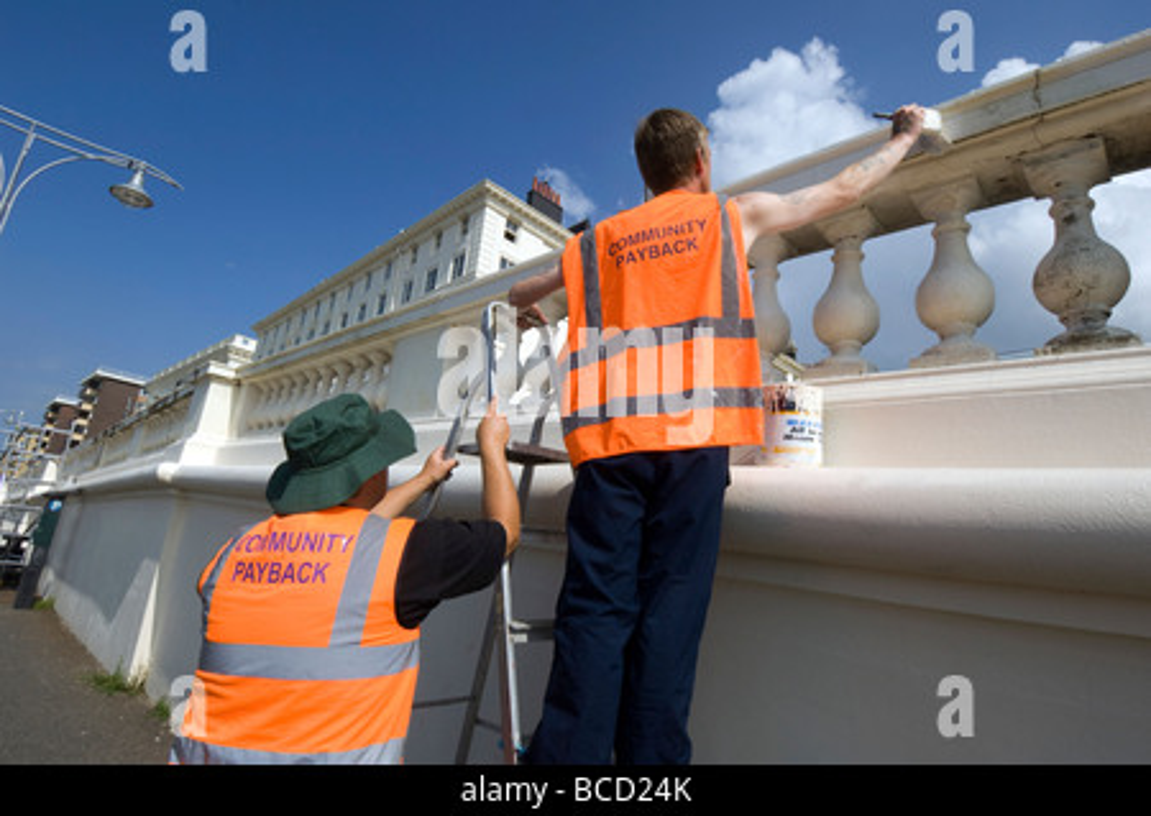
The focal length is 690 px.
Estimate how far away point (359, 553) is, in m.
1.635
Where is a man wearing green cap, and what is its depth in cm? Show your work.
Pixel: (336, 594)
Edge pixels: (236, 761), (492, 402)
Span in pixels = √((492 − 236)² + (761 − 402)²) = 441 px
True span ≈ 103.4 cm
Depth = focal length × true span / span in pixels = 690 × 103.4 / 441 = 161.8 cm
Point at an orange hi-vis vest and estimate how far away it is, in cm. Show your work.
Pixel: (661, 331)
Edge pixels: (650, 448), (673, 190)
Span in pixels = √((673 − 650)² + (448 − 190)²) = 259 px
True span ≈ 60.1 cm
Depth = focal length × true span / span in pixels = 690 × 60.1 / 259 = 160.1 cm
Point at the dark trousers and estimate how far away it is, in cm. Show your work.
Pixel: (633, 607)
Edge pixels: (599, 763), (666, 454)
Span in pixels = √((666 − 599)² + (763 − 454)²) = 316 px
True span ≈ 65.9 cm
Depth = focal length × true span / span in pixels = 690 × 65.9 / 316 = 143.9 cm
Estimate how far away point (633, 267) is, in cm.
168.7
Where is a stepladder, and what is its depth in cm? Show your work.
Pixel: (502, 594)
Edge pixels: (507, 763), (543, 328)
Span in pixels = √((543 − 507)² + (763 − 328)²) = 436 px
True span ≈ 110.9 cm
Depth = focal length × true span / span in pixels = 690 × 110.9 / 436 = 175.5 cm
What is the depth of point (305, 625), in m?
1.575
